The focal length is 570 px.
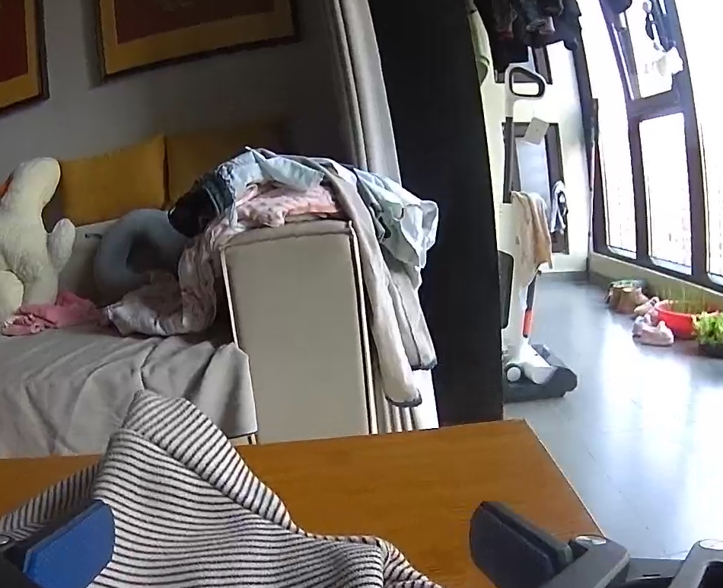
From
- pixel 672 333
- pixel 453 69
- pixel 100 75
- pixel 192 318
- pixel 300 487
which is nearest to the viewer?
pixel 300 487

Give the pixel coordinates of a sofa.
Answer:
(17,380)

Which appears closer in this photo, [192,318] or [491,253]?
[192,318]

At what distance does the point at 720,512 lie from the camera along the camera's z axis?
1.03 meters

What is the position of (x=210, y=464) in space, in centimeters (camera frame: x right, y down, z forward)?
(-6.9, 7.8, 24.8)

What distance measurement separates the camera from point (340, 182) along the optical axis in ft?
3.54

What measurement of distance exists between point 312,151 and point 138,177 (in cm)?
55.1

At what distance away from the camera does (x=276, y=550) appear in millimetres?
213

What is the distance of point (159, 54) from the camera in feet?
5.58

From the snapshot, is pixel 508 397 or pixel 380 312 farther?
pixel 508 397

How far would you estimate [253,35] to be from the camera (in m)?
1.70

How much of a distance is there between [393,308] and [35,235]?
3.503 feet

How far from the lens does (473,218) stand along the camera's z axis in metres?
1.48

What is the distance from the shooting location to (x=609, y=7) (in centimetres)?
236.9

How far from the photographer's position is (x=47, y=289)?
1.45 metres

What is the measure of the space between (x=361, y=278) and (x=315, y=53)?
1.03 metres

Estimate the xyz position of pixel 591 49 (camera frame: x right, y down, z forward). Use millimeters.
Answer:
(1613, -1720, 3459)

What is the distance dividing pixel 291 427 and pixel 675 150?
2.75 m
